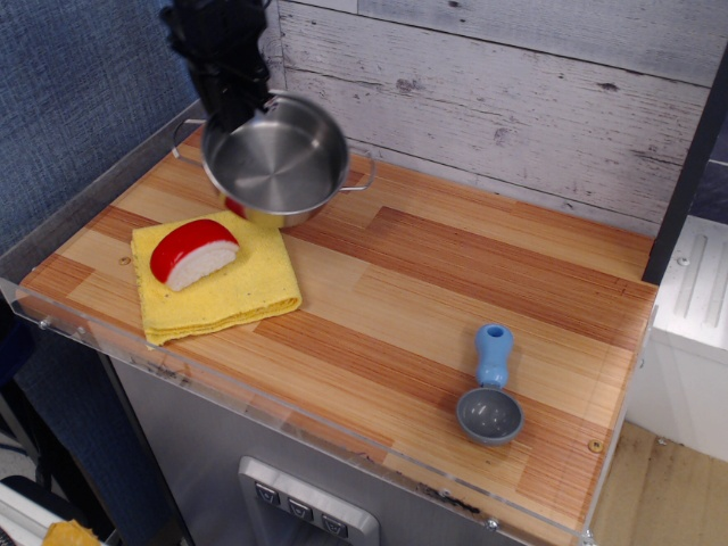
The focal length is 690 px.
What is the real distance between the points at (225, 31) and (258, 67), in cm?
3.1
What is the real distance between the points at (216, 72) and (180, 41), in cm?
4.1
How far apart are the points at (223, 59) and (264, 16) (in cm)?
4.0
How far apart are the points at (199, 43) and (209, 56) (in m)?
0.009
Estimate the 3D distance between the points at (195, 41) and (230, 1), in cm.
3.5
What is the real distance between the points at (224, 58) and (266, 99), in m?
0.035
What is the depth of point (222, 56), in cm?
42.3
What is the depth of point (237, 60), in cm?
41.9
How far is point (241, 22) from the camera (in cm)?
42.2
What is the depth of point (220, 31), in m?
0.414
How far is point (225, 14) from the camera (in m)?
0.410
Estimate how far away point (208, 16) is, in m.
0.402
